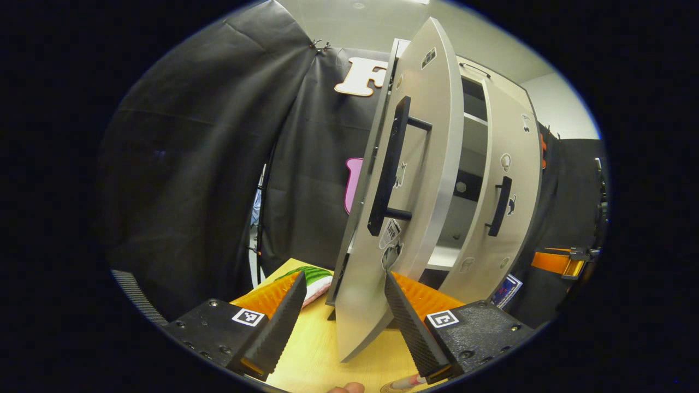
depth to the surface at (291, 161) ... 0.73 meters
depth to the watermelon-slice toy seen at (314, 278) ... 0.53 meters
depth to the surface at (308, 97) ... 0.70 meters
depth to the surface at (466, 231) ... 0.61 meters
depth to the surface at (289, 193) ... 0.76 meters
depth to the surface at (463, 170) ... 0.59 meters
